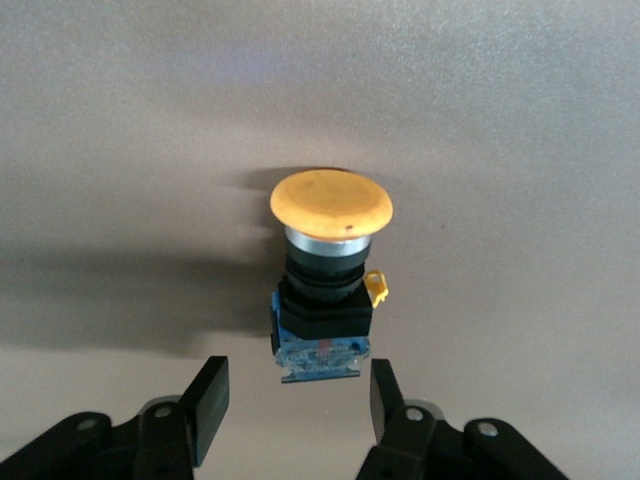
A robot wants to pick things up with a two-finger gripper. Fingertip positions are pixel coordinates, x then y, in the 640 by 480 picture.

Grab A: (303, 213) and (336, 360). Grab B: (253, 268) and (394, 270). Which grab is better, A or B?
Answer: B

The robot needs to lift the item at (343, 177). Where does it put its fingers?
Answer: [[242, 271], [404, 265]]

